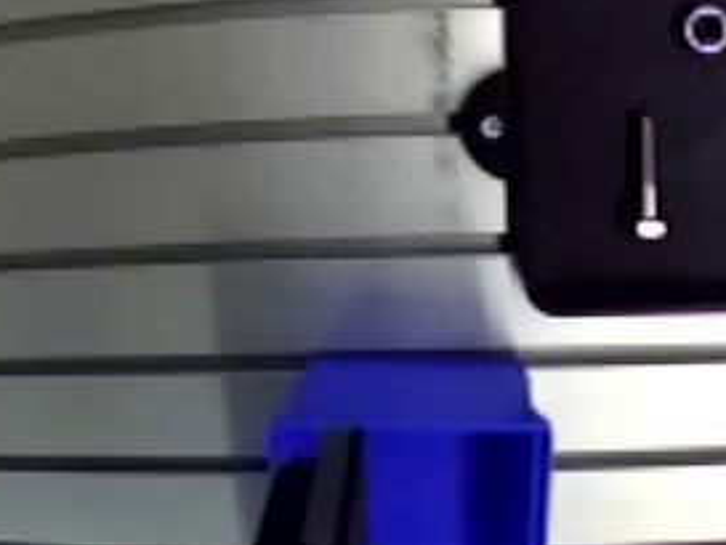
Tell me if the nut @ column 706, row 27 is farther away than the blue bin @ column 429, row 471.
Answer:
No
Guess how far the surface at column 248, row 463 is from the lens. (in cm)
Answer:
About 46.0 centimetres from the camera.
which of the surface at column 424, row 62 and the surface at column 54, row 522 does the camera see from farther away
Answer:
Probably the surface at column 54, row 522.
